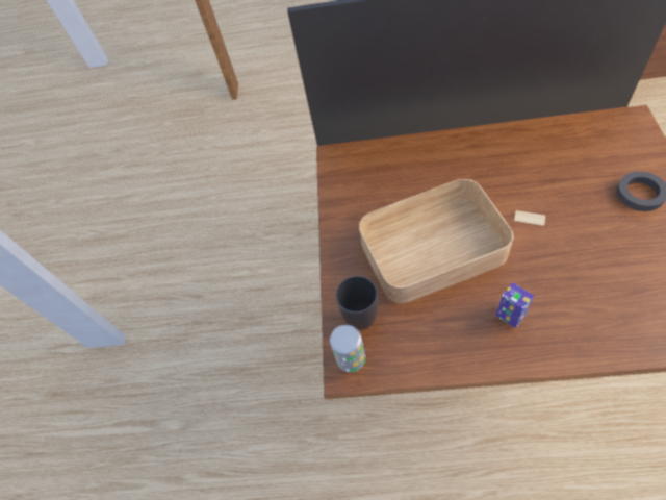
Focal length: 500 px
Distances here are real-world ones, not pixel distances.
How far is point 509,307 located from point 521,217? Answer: 31.0 cm
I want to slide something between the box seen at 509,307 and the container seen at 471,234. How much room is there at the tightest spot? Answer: 9.3 cm
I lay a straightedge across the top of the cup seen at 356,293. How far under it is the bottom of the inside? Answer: 11.3 cm
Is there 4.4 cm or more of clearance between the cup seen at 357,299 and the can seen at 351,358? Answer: No
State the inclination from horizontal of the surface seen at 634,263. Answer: 0°
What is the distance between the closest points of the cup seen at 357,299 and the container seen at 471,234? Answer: 3.6 cm
